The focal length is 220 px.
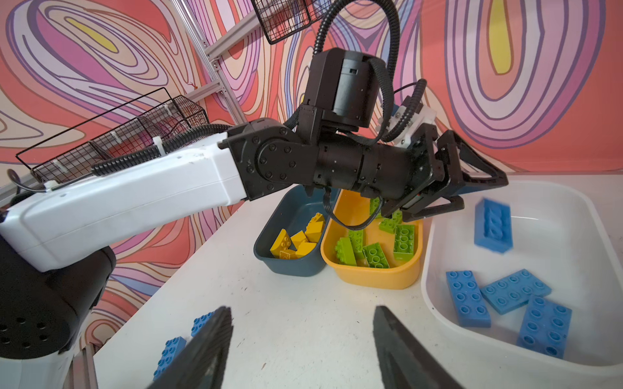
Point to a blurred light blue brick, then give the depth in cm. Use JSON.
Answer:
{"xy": [494, 225], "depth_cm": 29.5}

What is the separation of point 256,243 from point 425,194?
14.11 inches

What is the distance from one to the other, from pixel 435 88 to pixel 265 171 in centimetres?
45.4

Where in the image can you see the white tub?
(566, 218)

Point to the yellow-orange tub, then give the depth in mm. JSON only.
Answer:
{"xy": [371, 277], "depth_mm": 333}

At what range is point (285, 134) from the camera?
19.1 centimetres

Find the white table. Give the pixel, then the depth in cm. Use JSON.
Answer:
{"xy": [303, 286], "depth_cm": 43.0}

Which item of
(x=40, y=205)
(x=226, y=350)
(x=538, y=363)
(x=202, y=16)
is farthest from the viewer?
(x=202, y=16)

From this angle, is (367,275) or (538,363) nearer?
(538,363)

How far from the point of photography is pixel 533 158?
425mm

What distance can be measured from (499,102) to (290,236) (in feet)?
1.640

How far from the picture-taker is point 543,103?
1.240 ft

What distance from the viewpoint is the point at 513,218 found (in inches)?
13.86

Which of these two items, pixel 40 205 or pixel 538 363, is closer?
pixel 40 205

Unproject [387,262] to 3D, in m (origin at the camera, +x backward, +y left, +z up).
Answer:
(-0.364, -0.148, -0.107)

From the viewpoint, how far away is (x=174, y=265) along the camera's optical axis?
2.366 ft

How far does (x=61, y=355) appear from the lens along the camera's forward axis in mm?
200

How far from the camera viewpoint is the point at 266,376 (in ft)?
1.096

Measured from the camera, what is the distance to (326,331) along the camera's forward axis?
347 mm

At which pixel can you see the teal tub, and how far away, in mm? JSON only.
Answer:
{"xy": [286, 266], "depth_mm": 421}

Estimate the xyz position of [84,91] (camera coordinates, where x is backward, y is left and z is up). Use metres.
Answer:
(-0.545, 0.535, 0.242)

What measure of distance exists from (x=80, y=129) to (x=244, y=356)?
633 millimetres
